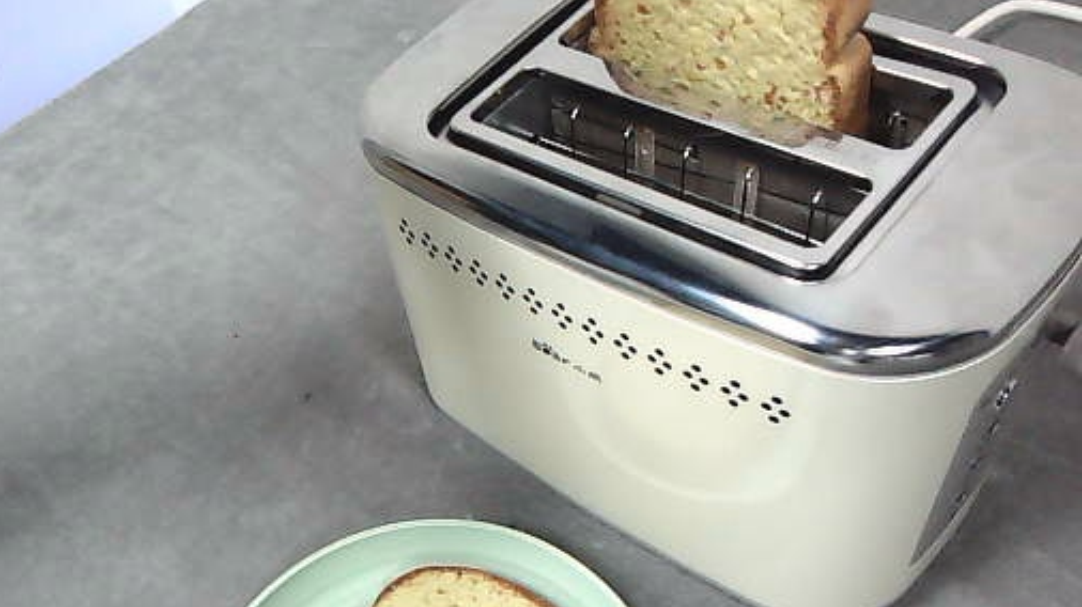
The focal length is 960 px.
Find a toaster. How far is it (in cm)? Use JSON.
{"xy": [751, 343], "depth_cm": 28.9}
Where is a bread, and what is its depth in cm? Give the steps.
Pixel: (719, 22)
Endpoints: (593, 30), (858, 30)
Size in the image = 858 - 593 = 265 px
Physical size ≈ 10.2 cm
Depth = focal length × physical size / size in the image = 960 × 10.2 / 265 = 37.0 cm
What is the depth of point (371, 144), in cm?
37.1
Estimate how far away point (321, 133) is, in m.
0.69
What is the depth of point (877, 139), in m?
0.34
